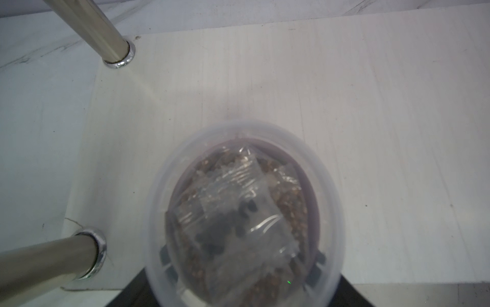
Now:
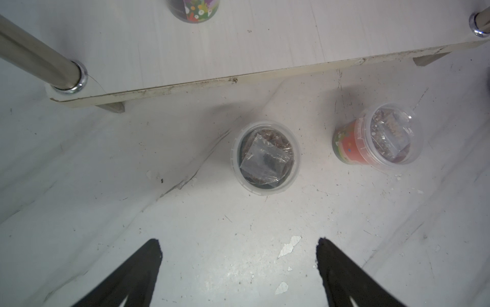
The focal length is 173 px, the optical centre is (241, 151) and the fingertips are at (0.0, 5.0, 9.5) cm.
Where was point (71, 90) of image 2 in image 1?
[87, 275]
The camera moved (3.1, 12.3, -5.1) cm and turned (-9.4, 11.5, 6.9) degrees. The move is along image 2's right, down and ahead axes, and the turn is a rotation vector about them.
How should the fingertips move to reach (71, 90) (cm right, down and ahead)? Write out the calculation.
Match in image 1: (87, 275)
Lens distortion: small
Corrected for the turn = (87, 275) rotated by (9.4, -11.5, -6.9) degrees = (54, 277)
Parallax in y = 277 - 90 = 187 px
Pixels from centre = 277 - 151 = 126 px
Depth = (focal length * move down - pixels from centre * move ahead) / parallax = (173 * 12.3 - 126 * (-5.1)) / 187 = (2127.9 - (-642.6)) / 187 = 2770.5 / 187 = 14.8 cm
Right of the camera ≈ -14.6 cm
Down from the camera ≈ -4.9 cm
Offset = (right, down, depth) - fingertips = (-14.6, -4.9, 14.8) - (0.0, 5.0, 9.5) = (-14.6, -9.9, 5.3) cm
If I closed now, would that point be between the fingertips? no
